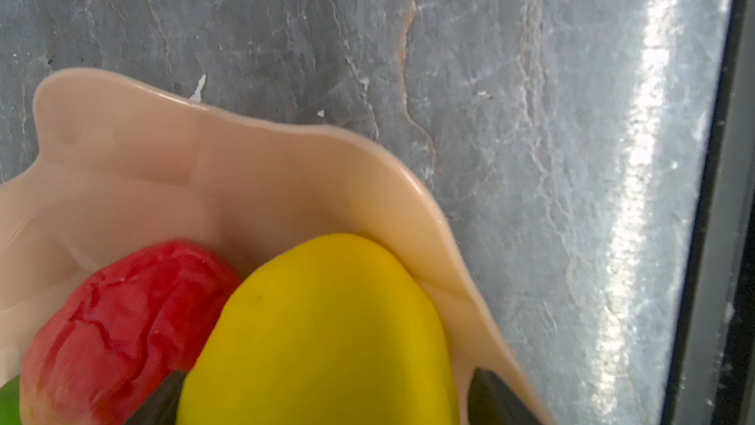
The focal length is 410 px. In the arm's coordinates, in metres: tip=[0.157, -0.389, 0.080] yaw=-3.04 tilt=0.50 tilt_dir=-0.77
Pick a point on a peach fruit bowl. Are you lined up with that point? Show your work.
Peach fruit bowl: pixel (151, 168)
Spot straight below the gripper: (393, 272)
Offset right in the image ≈ -0.082 m
Offset up in the image ≈ 0.040 m
Image right, in the arm's axes = (cos(yaw), sin(yaw)) = (cos(-3.04), sin(-3.04)) = (-0.995, -0.101)
Image up, in the arm's axes = (-sin(yaw), cos(yaw)) = (0.101, -0.995)
Move = offset right · image right + offset up · image up = -0.082 · (-0.995, -0.101) + 0.040 · (0.101, -0.995) = (0.086, -0.032) m
Target = tip + move = (0.157, -0.389) + (0.086, -0.032) = (0.243, -0.421) m
Length of the move = √(0.086² + (-0.032)²) = 0.092 m
Lined up (within 0.02 m)? 0.092 ≥ 0.02, so no
